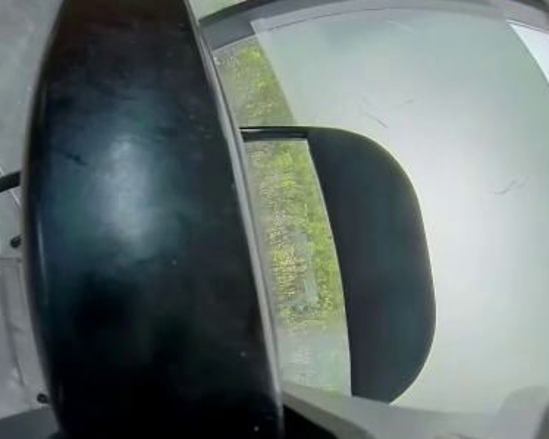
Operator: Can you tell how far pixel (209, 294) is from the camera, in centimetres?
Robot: 5.7
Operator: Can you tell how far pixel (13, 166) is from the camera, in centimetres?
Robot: 36.0
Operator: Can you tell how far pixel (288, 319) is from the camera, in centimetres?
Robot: 66.3
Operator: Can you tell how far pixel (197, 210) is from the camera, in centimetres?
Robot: 6.2
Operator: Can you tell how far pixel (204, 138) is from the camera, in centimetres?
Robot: 7.0
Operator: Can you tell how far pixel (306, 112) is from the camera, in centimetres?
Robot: 73.4
